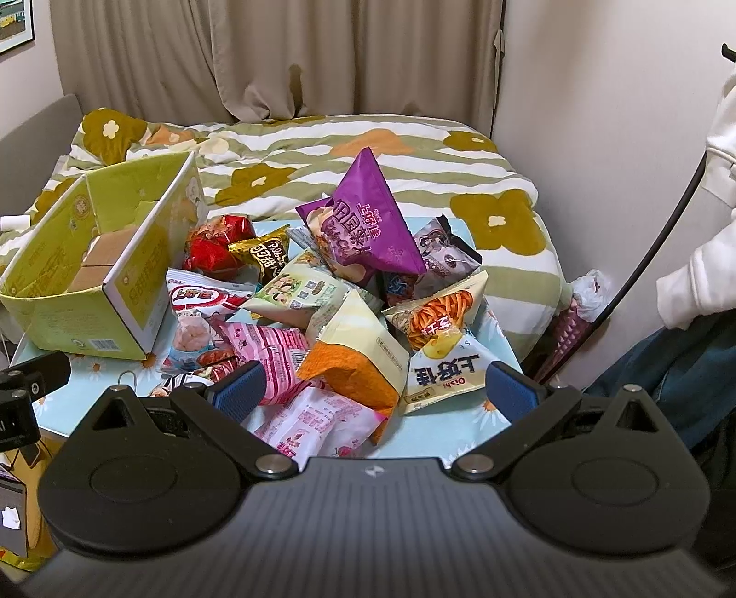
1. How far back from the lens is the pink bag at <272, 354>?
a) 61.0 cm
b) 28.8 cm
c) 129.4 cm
b
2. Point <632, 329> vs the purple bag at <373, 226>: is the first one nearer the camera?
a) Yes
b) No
b
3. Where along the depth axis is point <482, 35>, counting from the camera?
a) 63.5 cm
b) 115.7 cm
b
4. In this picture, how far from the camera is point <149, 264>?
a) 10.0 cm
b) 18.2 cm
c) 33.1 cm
c
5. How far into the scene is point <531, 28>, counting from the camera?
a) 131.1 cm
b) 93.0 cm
b
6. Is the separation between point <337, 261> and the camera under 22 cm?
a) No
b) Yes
a
